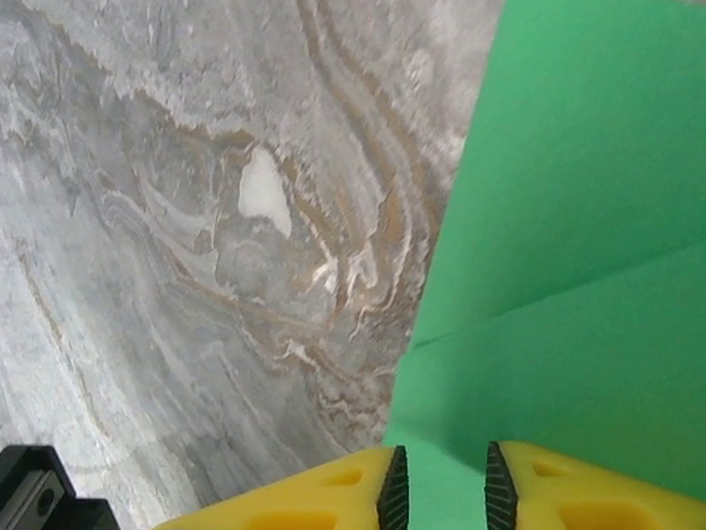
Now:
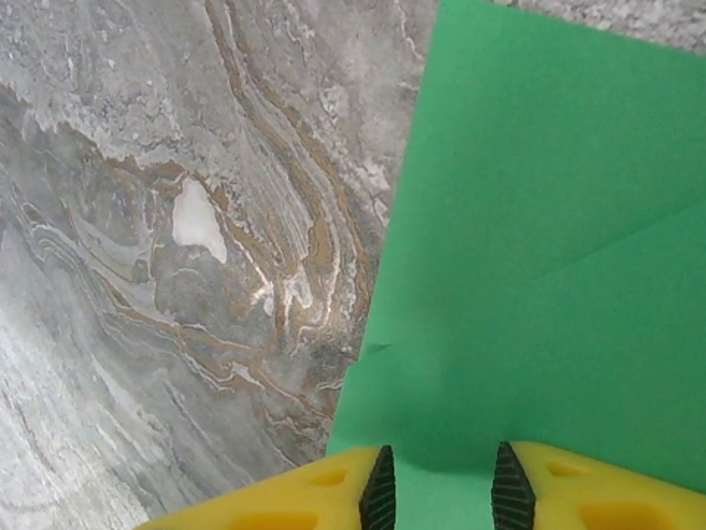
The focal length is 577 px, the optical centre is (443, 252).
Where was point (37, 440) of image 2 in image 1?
[94, 404]
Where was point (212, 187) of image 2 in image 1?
[281, 157]
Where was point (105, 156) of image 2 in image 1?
[177, 124]
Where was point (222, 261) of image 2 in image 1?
[286, 234]
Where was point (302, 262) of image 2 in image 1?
[369, 238]
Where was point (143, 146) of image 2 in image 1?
[215, 114]
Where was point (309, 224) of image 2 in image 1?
[380, 198]
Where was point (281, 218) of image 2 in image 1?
[351, 191]
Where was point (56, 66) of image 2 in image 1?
[137, 34]
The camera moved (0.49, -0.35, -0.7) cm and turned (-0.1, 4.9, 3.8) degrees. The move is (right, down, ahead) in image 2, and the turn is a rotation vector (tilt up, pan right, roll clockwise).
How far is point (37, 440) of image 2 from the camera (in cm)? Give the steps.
Match in image 1: (94, 404)
Lens distortion: small
Without the rotation = (94, 404) rotated by (0.1, -4.9, -3.8) degrees = (35, 437)
Disparity in y = 437 - 440 = -3 px, too small to triangulate
Estimated depth ≈ 23.0 cm
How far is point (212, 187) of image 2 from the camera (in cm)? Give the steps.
Match in image 1: (281, 157)
Lens distortion: small
Without the rotation = (281, 157) rotated by (0.1, -4.9, -3.8) degrees = (220, 166)
Disparity in y = 166 - 187 = -21 px
Pixels from centre = 166 - 252 = -86 px
Depth = (focal length * move down - pixels from centre * move ahead) / disparity = (577 * (-0.35) - (-86) * (-0.7)) / (-21) = (-201.95 - 60.2) / (-21) = -262.15 / (-21) = 12.5 cm
